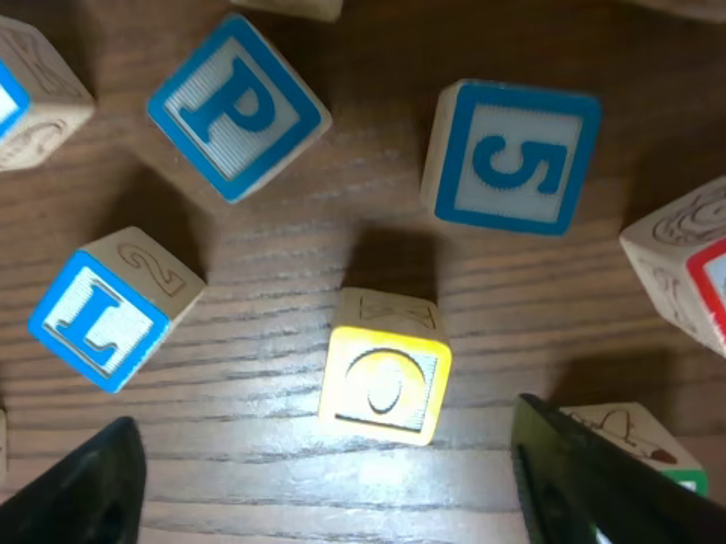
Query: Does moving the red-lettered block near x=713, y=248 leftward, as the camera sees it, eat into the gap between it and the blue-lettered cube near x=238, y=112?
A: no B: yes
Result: B
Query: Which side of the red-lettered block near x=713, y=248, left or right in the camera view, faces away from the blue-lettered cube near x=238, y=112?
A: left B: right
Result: B
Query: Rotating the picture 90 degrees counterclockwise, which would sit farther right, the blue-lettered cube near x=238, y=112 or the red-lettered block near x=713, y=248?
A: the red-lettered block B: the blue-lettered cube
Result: A
